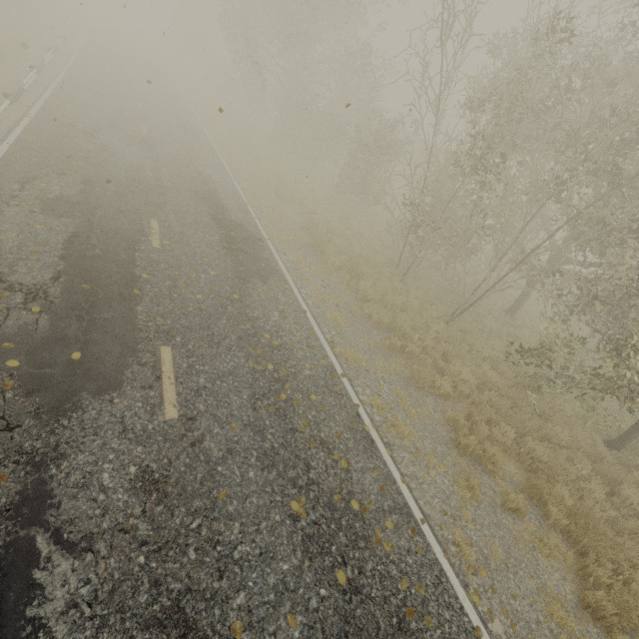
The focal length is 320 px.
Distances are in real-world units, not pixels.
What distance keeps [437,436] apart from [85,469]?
256 inches

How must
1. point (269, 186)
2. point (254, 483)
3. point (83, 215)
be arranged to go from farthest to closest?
1. point (269, 186)
2. point (83, 215)
3. point (254, 483)

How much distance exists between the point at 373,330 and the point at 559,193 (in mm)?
7149

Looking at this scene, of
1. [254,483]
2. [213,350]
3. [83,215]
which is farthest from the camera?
[83,215]

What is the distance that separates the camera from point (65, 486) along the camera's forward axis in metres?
3.65

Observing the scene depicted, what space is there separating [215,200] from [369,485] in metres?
10.9

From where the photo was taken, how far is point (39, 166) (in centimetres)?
888

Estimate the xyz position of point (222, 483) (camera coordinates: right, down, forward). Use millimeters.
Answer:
(-1322, 2231, 4340)

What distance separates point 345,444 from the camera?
227 inches

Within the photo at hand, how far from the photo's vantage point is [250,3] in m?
21.2

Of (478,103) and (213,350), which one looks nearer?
(213,350)

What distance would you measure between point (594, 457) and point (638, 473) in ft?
3.26

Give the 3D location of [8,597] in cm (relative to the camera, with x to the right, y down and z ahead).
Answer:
(-281, 251, 289)

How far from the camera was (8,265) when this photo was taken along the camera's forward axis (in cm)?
582

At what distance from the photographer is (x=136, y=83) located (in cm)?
2225

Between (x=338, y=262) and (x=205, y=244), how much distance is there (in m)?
4.60

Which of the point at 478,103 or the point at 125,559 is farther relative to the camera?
the point at 478,103

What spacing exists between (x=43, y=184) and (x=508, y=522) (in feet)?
43.4

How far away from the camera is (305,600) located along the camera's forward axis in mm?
3729

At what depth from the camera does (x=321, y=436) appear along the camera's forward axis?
18.6ft

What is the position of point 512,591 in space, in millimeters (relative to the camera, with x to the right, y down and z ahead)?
(3094, 4358, 5117)

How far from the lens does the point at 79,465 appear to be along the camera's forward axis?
3.86 meters

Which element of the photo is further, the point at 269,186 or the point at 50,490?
the point at 269,186
